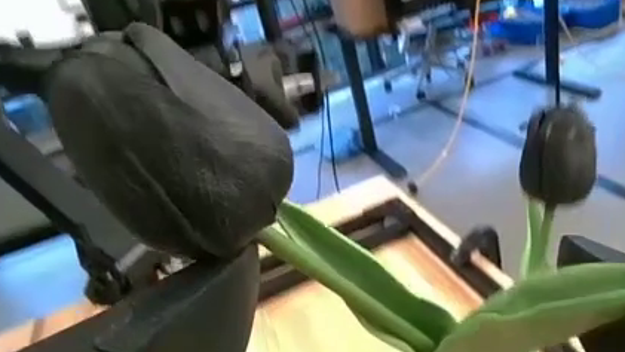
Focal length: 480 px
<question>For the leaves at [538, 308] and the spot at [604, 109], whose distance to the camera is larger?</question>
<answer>It's the spot at [604, 109].</answer>
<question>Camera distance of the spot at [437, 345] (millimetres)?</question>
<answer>Roughly 96 millimetres from the viewpoint.</answer>
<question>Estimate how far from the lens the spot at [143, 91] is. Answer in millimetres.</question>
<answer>93 millimetres, roughly.</answer>
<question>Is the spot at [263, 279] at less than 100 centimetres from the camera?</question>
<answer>yes</answer>
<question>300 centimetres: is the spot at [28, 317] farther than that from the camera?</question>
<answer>no</answer>
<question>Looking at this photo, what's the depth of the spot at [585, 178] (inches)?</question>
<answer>It's about 7 inches away.</answer>
